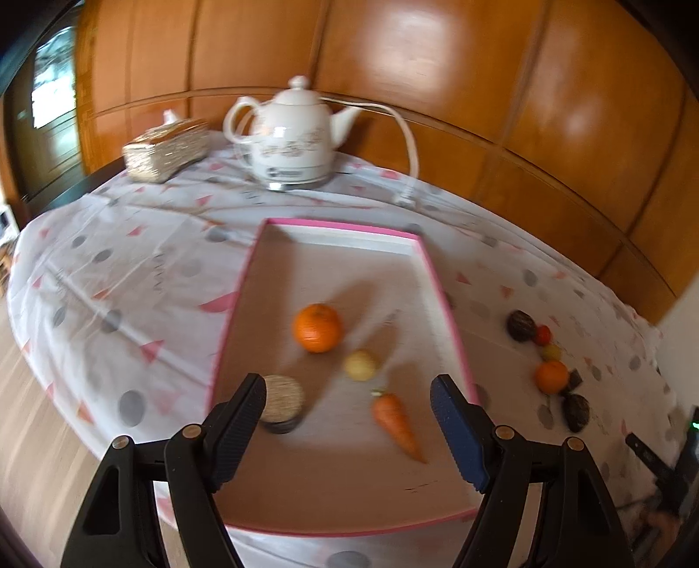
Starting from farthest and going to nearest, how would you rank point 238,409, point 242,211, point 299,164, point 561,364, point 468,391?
point 299,164
point 242,211
point 561,364
point 468,391
point 238,409

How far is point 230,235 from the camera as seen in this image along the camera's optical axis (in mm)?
308

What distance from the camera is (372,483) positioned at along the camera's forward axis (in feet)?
0.510

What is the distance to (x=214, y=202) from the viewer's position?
35.5 centimetres

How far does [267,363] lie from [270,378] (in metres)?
0.036

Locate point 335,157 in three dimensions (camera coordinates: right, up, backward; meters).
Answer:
(-0.023, 0.295, -0.484)

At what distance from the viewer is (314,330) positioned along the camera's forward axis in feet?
0.652

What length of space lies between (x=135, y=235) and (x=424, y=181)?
0.519 metres

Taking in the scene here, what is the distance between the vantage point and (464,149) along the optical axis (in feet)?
1.350

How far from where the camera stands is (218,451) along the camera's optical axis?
0.062 metres

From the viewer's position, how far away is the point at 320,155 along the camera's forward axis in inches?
15.45

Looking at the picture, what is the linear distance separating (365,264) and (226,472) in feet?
0.880

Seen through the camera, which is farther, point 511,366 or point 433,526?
point 511,366

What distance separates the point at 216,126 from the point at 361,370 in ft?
2.306

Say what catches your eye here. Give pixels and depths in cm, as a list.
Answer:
- tissue box [166,148]: 36.6 cm
- small yellow fruit [358,366]: 19.6 cm
- white kettle [297,140]: 35.3 cm
- carrot [396,422]: 17.2 cm
- pink-rimmed tray [436,290]: 26.1 cm

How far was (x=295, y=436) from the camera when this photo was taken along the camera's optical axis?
170 millimetres

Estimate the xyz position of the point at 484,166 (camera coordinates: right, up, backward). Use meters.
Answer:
(0.264, 0.265, -0.418)

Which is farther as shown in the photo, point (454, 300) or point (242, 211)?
point (242, 211)
